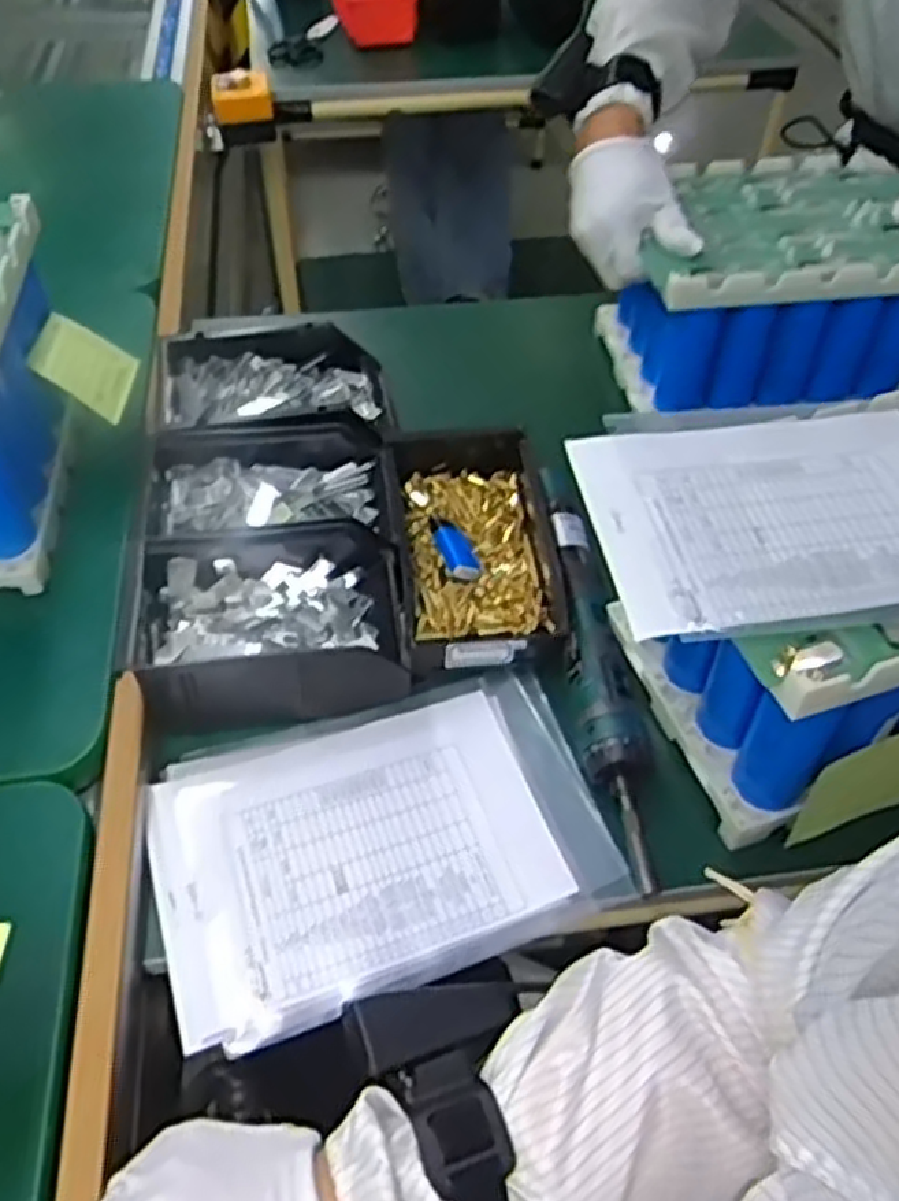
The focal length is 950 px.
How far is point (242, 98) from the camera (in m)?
1.190
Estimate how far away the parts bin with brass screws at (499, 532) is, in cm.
65.7
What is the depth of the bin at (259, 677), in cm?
60.9
